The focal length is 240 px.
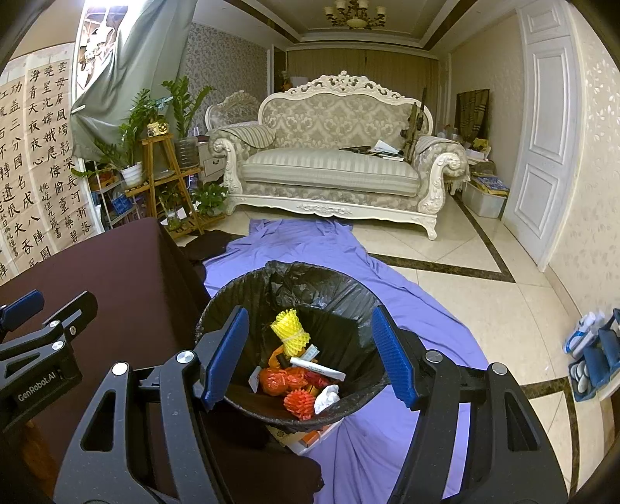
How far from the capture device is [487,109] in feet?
6.224

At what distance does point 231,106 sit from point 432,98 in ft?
12.894

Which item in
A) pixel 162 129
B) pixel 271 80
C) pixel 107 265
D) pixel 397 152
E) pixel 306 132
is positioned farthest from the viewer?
pixel 271 80

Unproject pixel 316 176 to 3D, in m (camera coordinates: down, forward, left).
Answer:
(-0.486, 1.497, -0.033)

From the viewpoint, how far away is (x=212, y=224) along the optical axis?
5.517 feet

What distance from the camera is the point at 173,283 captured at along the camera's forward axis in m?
0.304

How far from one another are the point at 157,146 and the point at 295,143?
1.204m

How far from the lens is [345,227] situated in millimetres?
1606

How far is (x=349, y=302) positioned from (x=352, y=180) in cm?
123.1

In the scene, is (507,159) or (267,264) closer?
(267,264)

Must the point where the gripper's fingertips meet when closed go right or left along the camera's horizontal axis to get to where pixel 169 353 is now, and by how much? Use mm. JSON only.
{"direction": "left", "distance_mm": 135}

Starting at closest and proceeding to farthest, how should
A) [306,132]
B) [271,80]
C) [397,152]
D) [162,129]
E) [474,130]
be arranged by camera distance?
[162,129], [397,152], [306,132], [474,130], [271,80]

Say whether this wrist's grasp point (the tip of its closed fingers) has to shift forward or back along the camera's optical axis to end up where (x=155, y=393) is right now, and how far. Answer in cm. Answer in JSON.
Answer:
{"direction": "back", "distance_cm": 7.2}

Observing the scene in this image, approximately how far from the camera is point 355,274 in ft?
3.978

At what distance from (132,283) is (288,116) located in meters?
2.081

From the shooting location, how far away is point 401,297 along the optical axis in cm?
106.5

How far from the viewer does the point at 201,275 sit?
1208mm

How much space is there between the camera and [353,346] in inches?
12.92

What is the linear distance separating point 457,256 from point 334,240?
0.837 m

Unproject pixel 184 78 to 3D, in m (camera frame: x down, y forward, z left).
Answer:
(-1.192, 1.147, 0.871)

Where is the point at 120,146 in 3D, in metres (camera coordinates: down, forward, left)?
(-0.635, 0.995, 1.153)

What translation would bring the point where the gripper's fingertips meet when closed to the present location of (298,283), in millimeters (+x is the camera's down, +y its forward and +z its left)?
(19, 275, 23)

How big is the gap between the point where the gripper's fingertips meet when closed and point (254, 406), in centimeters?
19.1

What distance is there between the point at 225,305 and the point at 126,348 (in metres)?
0.183

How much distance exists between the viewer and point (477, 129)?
7.000ft
